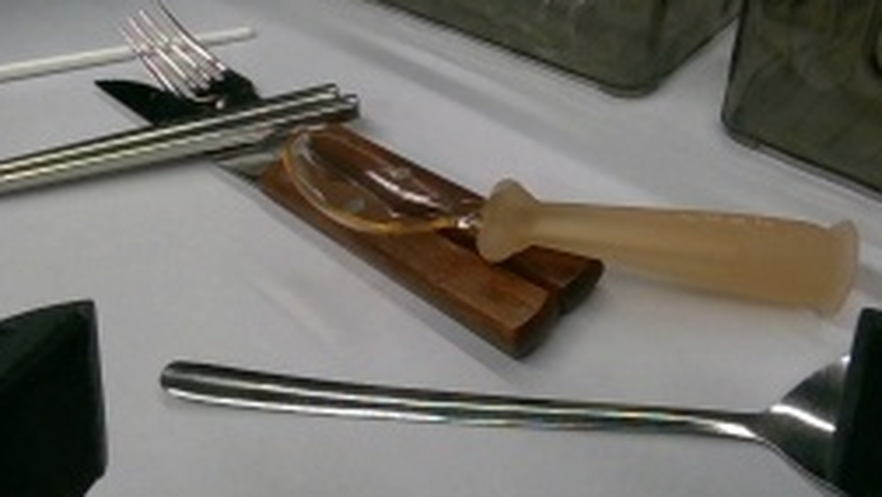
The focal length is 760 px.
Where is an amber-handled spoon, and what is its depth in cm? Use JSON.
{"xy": [768, 260], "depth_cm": 16.2}
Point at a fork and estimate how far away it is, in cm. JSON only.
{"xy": [194, 78], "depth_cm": 27.5}
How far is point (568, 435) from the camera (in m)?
0.16
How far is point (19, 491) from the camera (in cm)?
7.3
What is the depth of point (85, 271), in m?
0.22
